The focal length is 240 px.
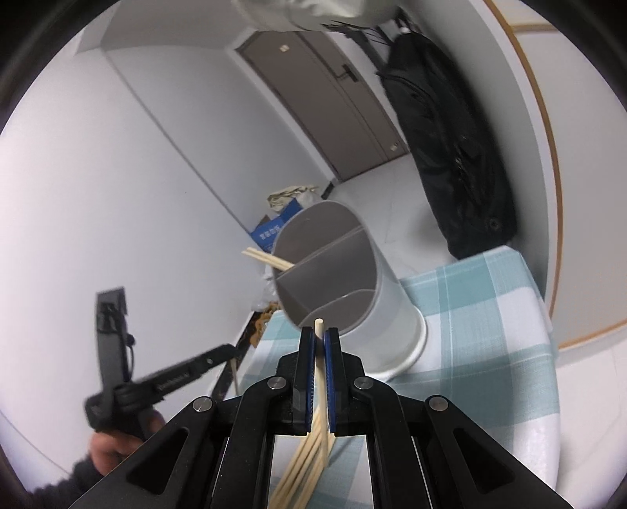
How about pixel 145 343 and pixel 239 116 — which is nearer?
pixel 145 343

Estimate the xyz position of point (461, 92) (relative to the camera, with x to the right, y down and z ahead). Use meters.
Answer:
(0.206, -0.264, 0.239)

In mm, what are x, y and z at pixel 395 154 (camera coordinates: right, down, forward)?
(748, -1187, 2164)

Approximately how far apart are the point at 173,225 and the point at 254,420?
1.291 meters

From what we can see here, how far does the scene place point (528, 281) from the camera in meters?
0.206

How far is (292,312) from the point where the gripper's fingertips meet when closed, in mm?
115

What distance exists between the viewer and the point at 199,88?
131.6 centimetres

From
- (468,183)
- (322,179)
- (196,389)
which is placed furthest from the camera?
(322,179)

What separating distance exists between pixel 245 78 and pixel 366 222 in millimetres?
1983

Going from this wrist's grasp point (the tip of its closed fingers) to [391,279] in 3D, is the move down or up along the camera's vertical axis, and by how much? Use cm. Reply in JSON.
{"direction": "up", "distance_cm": 2.9}

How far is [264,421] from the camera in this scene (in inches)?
2.39

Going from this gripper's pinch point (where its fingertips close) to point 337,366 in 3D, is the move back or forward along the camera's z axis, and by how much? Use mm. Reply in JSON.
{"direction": "back", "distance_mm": 37}

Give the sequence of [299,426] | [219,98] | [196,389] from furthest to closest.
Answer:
[219,98]
[196,389]
[299,426]

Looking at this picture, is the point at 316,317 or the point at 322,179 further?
the point at 322,179

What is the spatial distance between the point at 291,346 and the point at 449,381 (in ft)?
0.855

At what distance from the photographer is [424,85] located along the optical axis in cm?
24.0

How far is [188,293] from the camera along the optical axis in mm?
1076

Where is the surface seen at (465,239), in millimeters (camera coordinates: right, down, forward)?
(262, -58, 382)

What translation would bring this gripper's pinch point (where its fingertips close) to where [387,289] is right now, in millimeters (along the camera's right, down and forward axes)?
(54, -21, 70)

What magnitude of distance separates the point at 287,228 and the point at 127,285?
1.012 m

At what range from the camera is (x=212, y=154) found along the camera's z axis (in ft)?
4.454

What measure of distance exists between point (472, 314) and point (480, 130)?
0.892 ft

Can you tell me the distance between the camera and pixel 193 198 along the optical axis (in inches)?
47.16

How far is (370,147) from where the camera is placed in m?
2.199

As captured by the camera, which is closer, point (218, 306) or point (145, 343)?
point (145, 343)

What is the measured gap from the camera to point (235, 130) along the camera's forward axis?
61.95 inches

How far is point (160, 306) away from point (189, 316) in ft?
0.541
